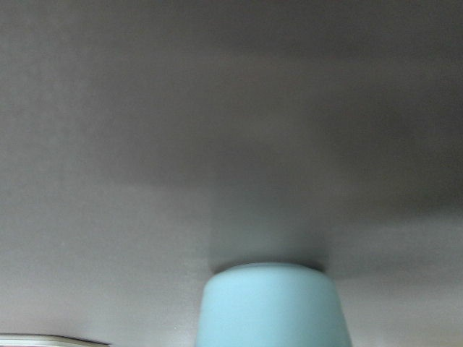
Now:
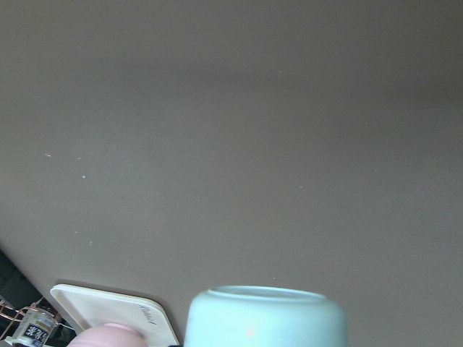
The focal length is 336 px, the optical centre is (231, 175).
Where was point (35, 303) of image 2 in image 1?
out of view
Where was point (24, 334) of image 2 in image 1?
out of view
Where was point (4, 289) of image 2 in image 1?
out of view
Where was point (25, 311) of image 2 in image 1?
out of view
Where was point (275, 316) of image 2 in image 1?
moved
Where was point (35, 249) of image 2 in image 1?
out of view
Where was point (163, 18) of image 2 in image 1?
out of view
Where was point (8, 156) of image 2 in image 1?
out of view
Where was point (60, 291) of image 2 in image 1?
out of view
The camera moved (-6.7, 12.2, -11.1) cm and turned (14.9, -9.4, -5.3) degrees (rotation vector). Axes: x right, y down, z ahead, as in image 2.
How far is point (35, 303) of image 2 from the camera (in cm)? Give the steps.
Match in image 1: out of view, so can't triangulate
Depth ≈ 68.1 cm
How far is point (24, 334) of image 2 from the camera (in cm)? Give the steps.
Match in image 1: out of view, so can't triangulate
Depth ≈ 68.0 cm
